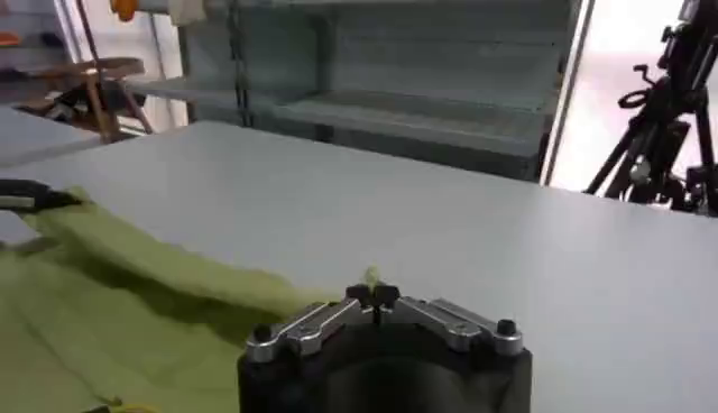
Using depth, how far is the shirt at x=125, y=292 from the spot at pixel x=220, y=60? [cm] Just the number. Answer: 183.3
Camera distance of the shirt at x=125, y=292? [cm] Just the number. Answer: 32.4
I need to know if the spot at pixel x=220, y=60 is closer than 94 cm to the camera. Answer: No.
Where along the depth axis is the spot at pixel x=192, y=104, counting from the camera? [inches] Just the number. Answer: 81.6
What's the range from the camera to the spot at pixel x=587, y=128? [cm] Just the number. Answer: 121.1
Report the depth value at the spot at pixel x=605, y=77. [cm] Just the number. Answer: 112.3
